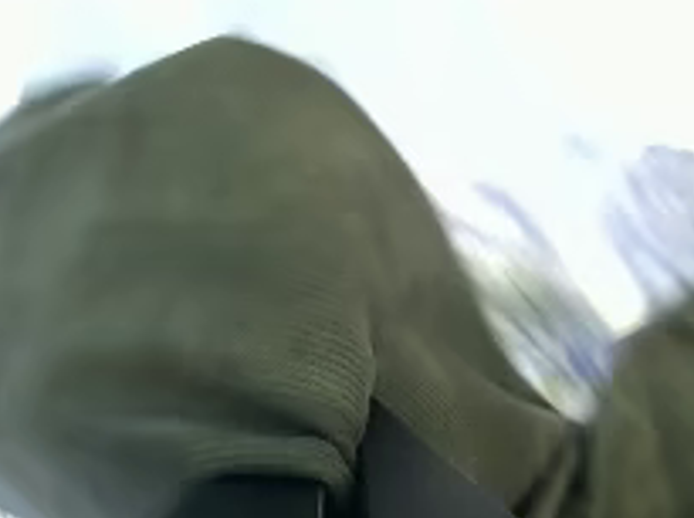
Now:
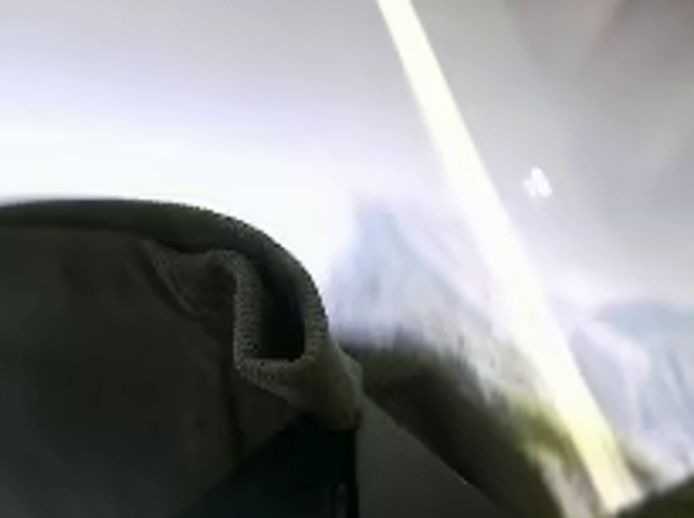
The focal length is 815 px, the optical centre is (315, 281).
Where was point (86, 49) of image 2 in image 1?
out of view
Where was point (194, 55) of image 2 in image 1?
out of view
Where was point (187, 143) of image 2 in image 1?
out of view
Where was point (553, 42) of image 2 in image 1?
out of view
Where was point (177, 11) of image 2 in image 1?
out of view
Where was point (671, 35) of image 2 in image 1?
out of view
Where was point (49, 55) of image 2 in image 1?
out of view
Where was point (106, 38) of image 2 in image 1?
out of view
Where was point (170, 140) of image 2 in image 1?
out of view
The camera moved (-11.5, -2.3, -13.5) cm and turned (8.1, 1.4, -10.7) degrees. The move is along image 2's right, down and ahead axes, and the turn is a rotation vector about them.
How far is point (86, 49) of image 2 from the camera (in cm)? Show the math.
Match in image 1: out of view, so can't triangulate
Depth ≈ 62.9 cm
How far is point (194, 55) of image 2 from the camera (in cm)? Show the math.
Match in image 1: out of view, so can't triangulate
Depth ≈ 66.3 cm
